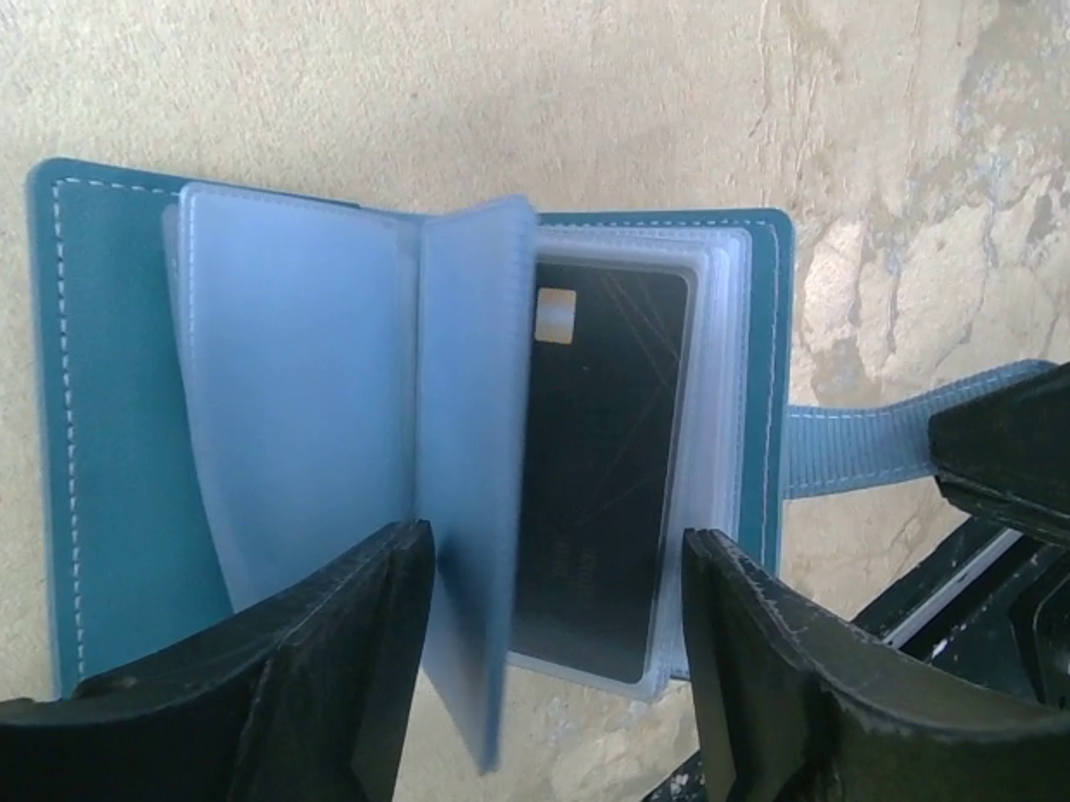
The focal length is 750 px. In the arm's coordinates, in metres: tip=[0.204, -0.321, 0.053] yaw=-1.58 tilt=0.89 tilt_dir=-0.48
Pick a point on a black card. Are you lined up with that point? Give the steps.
Black card: pixel (611, 310)
Where the gripper would land if it went straight down: (539, 534)
Offset right in the picture ~ 0.012 m
Offset up in the picture ~ 0.046 m
Picture right, in the arm's axes = (cos(yaw), sin(yaw)) = (cos(-1.58), sin(-1.58)) = (-0.009, -1.000)
Picture up, in the arm's axes = (-sin(yaw), cos(yaw)) = (1.000, -0.009)
Move = offset right * picture right + offset up * picture up = 0.012 * (-0.009, -1.000) + 0.046 * (1.000, -0.009) = (0.046, -0.012) m
New position = tip + move = (0.204, -0.321) + (0.046, -0.012) = (0.250, -0.333) m
Distance to move = sqrt(0.046**2 + (-0.012)**2) = 0.048 m
Lined up (within 0.02 m)? 0.048 >= 0.02, so no
